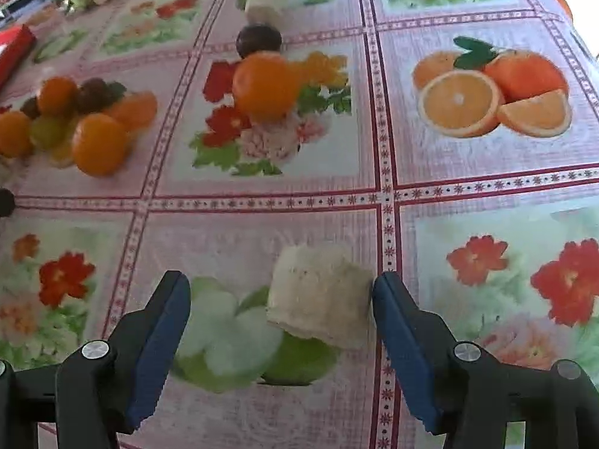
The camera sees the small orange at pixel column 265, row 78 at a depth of 18 cm.
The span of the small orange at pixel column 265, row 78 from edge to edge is 3 cm.
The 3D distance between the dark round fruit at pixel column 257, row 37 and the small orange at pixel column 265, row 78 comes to 5 cm.
